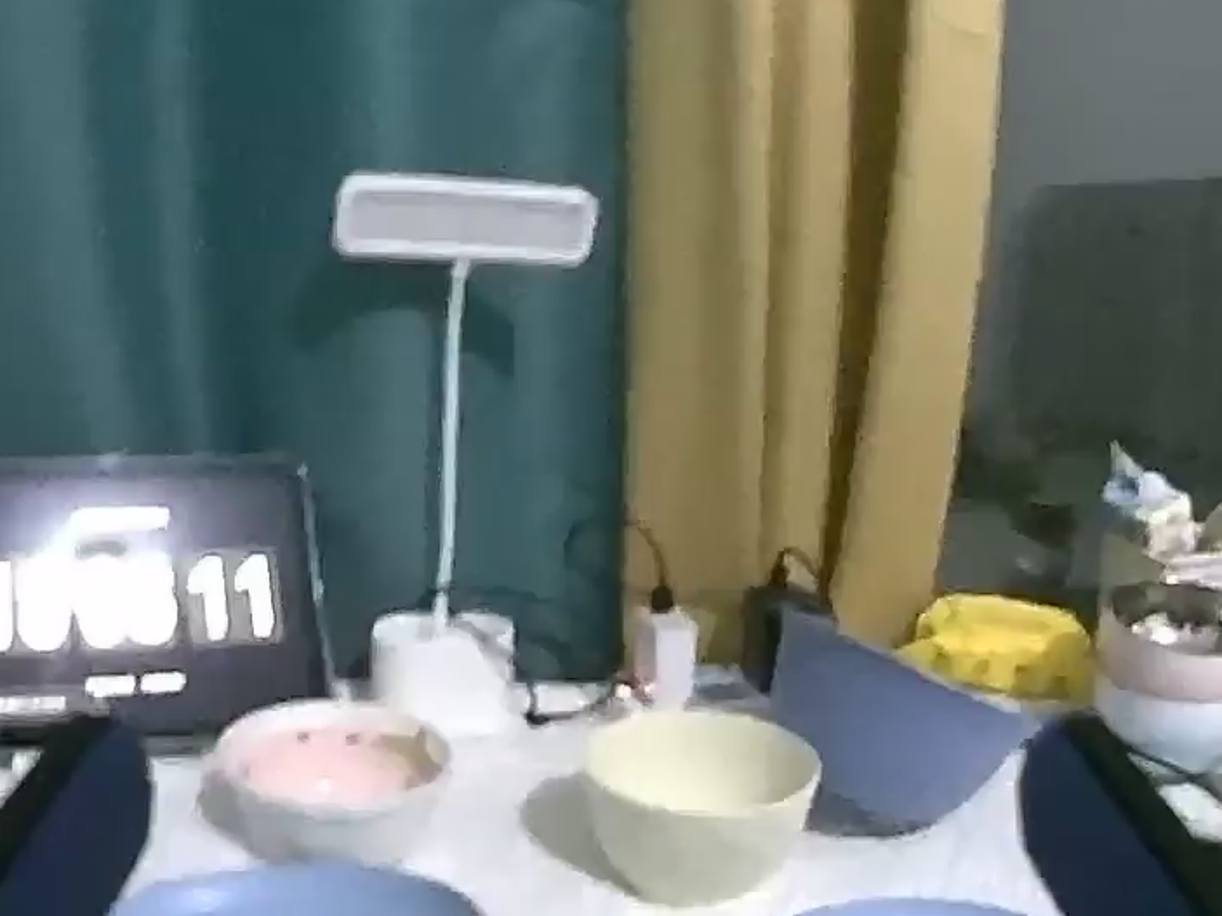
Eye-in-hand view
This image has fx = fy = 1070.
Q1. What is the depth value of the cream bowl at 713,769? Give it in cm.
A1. Roughly 55.7 cm

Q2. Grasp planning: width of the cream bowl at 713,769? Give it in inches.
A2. Roughly 4.0 in

